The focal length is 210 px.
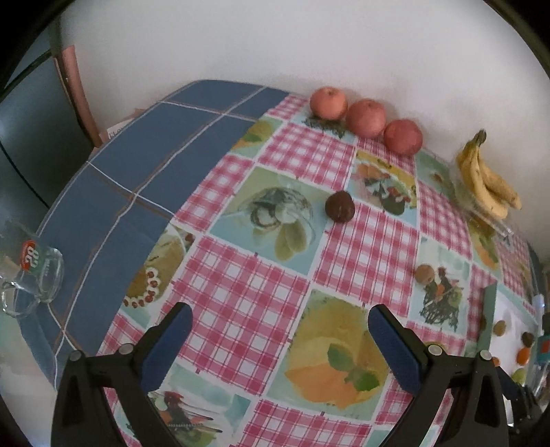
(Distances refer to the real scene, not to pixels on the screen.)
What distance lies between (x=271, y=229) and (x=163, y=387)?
201mm

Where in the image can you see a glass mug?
[33,275]

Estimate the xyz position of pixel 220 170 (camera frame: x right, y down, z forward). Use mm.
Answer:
(-77, -95, 262)

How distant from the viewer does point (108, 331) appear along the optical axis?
0.508ft

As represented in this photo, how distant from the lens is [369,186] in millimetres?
268

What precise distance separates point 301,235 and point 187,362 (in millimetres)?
175

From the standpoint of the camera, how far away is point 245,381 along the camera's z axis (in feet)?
0.514

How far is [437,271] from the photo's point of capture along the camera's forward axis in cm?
22.2

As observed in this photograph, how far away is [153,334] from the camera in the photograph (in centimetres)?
7.0

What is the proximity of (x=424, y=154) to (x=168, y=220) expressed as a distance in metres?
0.487

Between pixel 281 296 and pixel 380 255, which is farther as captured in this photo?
pixel 380 255

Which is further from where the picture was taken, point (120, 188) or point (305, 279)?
point (120, 188)

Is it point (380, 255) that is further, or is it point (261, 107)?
point (261, 107)

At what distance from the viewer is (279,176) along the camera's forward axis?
26.2cm

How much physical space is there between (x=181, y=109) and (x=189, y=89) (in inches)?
4.61

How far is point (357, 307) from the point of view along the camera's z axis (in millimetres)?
196

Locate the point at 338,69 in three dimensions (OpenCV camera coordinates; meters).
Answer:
(0.122, -0.352, 0.312)

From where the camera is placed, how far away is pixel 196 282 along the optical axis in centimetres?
19.4

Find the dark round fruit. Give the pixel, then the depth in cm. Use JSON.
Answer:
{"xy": [339, 207], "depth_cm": 21.9}
